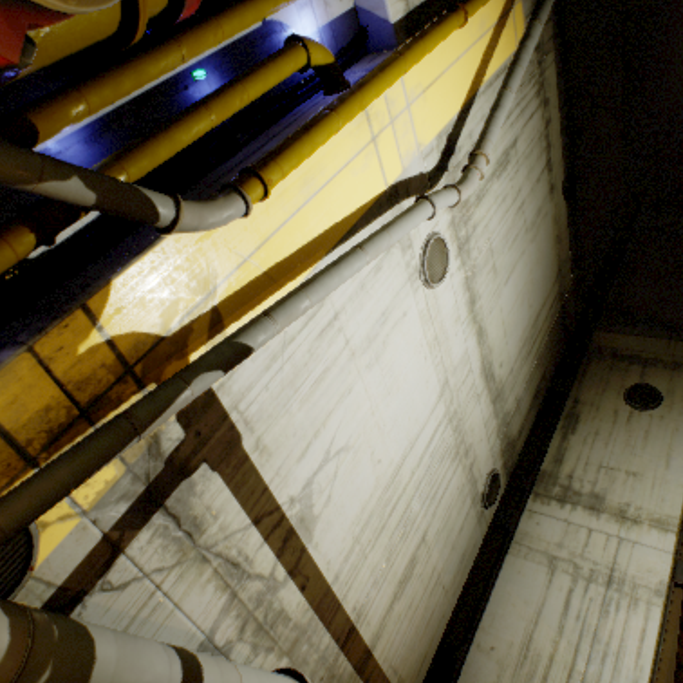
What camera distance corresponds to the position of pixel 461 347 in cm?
981

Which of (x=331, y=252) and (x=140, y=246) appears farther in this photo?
(x=331, y=252)

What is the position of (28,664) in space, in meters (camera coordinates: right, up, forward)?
(-1.56, -1.60, 2.96)

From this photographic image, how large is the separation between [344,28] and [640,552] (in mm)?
10551

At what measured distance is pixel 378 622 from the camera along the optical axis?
28.4 feet

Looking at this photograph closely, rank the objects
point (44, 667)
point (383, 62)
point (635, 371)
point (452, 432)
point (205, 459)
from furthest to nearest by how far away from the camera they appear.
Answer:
point (635, 371) → point (452, 432) → point (383, 62) → point (205, 459) → point (44, 667)

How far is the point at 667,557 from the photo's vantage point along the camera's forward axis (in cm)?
1083

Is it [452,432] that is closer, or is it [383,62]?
[383,62]

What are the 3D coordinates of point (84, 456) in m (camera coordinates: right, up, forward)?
(-1.70, -0.76, 3.90)

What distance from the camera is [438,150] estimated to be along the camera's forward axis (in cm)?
820

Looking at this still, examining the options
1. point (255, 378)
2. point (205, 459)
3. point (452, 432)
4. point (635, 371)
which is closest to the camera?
point (205, 459)

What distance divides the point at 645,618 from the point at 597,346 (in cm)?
723

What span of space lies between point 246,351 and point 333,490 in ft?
9.77

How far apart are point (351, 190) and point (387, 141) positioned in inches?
38.8

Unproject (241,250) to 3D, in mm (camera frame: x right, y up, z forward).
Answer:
(-925, 855, 5385)

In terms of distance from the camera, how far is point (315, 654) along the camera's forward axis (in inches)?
290

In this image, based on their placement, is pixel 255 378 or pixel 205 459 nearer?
pixel 205 459

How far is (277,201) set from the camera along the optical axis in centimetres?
568

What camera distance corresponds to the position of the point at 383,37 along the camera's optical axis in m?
7.03

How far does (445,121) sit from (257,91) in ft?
12.5

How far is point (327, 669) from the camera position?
7668 mm

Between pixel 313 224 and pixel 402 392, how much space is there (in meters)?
3.13

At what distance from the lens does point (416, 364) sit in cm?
854
